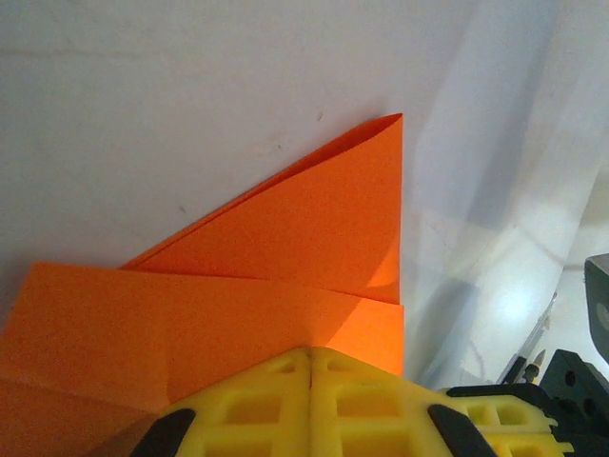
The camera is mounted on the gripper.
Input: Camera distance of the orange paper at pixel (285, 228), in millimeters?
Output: 74 millimeters
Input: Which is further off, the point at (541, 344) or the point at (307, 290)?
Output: the point at (541, 344)
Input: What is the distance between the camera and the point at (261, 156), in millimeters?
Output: 64 millimeters
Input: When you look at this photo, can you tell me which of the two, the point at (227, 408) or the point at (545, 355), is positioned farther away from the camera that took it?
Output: the point at (545, 355)
